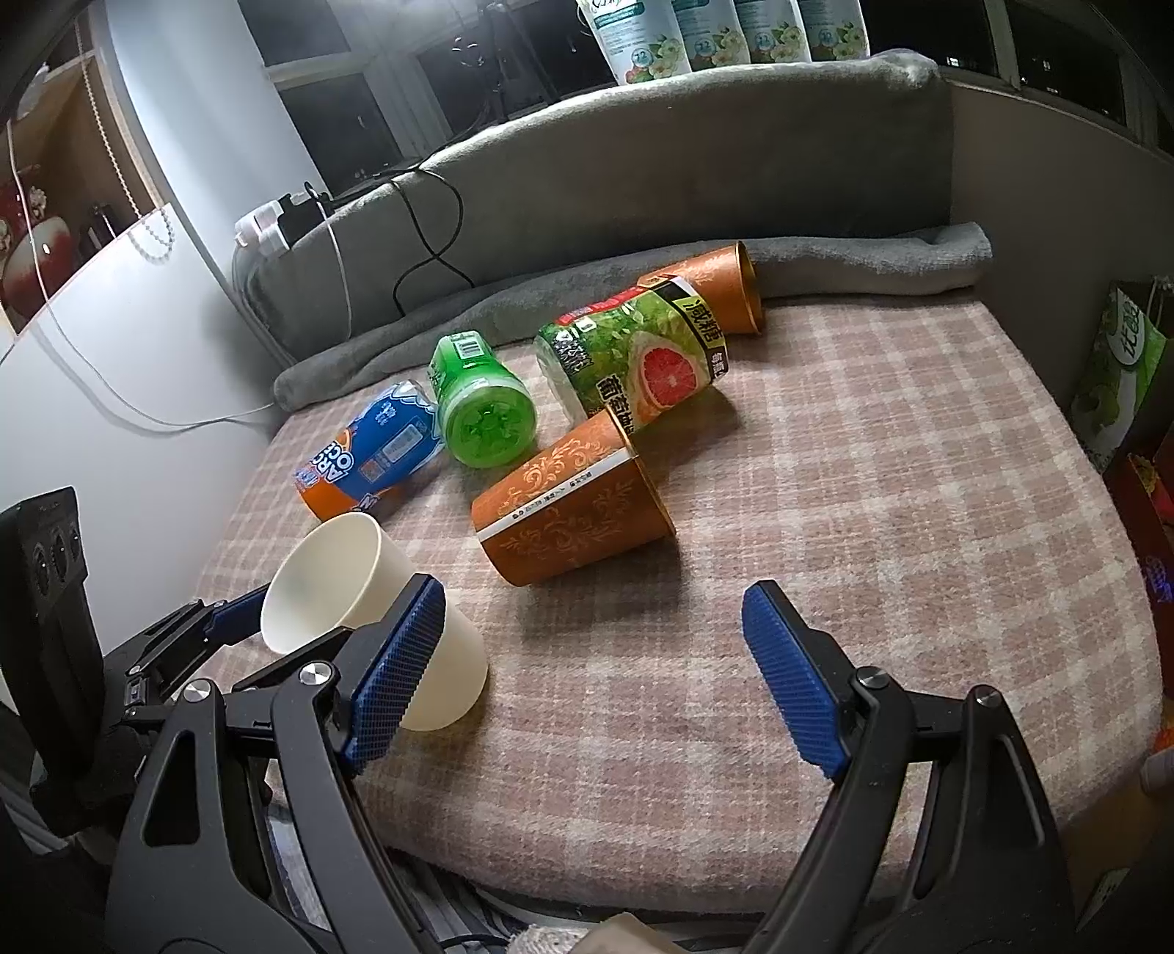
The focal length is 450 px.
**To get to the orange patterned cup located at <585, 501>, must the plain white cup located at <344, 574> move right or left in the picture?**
Right

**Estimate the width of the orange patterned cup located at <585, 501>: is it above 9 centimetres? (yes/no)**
No

